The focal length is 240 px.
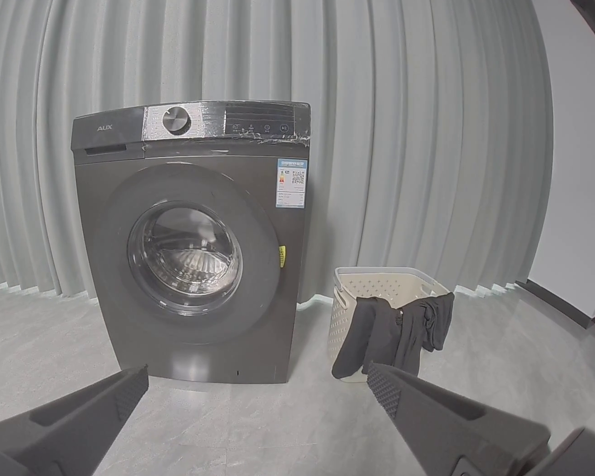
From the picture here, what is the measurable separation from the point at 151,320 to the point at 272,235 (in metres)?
0.429

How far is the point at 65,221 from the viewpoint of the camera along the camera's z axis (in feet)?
2.864

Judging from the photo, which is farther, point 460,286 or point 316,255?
point 460,286

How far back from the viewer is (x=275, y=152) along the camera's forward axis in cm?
50.2

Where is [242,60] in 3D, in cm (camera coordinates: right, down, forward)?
(-20.9, -78.4, 87.7)

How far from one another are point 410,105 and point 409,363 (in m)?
1.187

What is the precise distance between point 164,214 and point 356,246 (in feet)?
3.010

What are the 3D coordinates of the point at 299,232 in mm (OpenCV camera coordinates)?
(6, -12, 566)

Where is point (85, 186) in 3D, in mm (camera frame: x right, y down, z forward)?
(-521, -138, 436)

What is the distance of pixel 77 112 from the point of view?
746 millimetres

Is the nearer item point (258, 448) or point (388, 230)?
point (258, 448)

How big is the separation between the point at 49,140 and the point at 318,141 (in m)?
1.322

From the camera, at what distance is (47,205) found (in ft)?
2.548

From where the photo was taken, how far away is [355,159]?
1.094m

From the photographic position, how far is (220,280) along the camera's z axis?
623 mm

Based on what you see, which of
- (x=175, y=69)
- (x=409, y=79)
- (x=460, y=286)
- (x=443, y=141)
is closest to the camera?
(x=175, y=69)

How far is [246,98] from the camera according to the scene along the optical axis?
3.104 feet

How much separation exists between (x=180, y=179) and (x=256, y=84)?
0.724 metres

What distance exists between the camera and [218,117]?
1.500 feet

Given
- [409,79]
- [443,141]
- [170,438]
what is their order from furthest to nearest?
[443,141]
[409,79]
[170,438]

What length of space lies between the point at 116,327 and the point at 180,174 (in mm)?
518

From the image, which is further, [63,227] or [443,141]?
[443,141]

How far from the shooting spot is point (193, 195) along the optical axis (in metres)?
0.472
